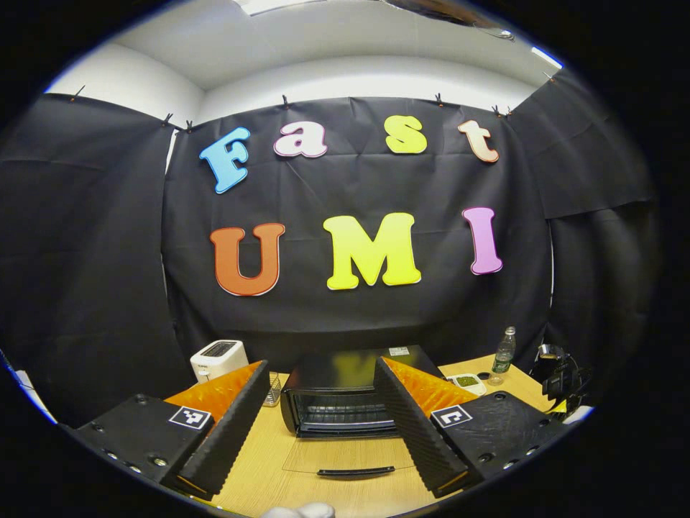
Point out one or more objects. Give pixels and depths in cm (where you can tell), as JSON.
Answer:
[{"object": "black electric oven", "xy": [341, 392], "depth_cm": 33.6}, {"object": "water bottle", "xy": [504, 352]}, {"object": "white toaster", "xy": [217, 357], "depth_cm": 48.4}]

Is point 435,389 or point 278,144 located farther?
point 278,144

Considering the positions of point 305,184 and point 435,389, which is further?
point 305,184

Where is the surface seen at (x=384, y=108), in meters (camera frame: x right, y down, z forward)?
(0.189, -0.740, 0.782)

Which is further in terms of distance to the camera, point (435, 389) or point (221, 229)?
point (221, 229)

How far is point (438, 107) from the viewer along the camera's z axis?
785 millimetres

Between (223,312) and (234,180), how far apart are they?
57.9 cm

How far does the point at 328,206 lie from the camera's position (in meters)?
0.768

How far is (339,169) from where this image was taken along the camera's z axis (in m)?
0.774

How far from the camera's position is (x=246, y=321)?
2.342ft

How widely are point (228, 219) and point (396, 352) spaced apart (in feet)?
2.462

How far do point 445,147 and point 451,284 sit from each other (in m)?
0.605

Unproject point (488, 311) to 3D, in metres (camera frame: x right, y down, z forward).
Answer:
(0.551, 0.220, 0.727)

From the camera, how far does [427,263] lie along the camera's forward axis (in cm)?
74.4

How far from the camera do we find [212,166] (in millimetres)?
775

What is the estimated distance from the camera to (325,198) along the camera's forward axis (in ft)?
2.528

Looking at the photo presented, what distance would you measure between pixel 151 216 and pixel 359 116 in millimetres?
963

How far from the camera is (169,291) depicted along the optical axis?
0.713 metres
